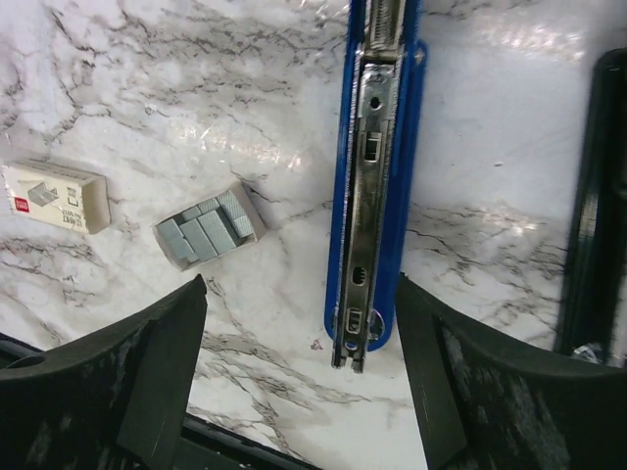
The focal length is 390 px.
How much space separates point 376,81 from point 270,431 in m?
0.241

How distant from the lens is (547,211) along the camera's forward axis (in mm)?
161

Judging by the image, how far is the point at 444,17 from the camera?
0.142 metres

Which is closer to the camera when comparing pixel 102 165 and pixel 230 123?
pixel 230 123

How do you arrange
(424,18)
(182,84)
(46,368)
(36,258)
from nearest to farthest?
(46,368) < (424,18) < (182,84) < (36,258)

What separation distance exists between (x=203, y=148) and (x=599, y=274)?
0.188 meters

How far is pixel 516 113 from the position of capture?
149 mm

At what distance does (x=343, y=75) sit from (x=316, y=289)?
10.8 centimetres

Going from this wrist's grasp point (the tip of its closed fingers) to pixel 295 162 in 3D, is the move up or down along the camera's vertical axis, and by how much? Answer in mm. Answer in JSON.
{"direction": "up", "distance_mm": 55}

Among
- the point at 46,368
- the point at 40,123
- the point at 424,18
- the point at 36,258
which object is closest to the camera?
the point at 46,368

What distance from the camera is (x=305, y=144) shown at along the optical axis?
177mm

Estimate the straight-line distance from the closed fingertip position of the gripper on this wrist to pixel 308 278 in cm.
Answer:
5.9

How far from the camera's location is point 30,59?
0.642ft

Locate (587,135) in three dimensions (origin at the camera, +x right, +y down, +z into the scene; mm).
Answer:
(104, -39, 146)

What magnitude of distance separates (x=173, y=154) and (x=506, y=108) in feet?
0.510

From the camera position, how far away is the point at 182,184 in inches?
8.01

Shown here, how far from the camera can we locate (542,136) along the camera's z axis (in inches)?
5.92

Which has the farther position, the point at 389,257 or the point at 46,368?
the point at 389,257

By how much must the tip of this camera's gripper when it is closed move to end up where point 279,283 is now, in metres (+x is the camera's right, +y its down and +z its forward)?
(-0.014, 0.006, 0.065)

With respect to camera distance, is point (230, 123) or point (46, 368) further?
point (230, 123)

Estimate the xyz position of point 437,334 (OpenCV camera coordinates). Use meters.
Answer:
(0.031, 0.025, 0.098)

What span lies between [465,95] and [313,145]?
67mm

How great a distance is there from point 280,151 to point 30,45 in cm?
14.0

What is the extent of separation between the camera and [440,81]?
0.498 ft

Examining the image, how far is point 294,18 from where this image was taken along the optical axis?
0.156 metres

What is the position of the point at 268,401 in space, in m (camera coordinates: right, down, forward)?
(-0.032, 0.111, 0.257)

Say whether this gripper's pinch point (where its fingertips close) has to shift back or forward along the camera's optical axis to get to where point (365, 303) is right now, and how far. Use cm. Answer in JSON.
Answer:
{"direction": "forward", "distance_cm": 2.0}
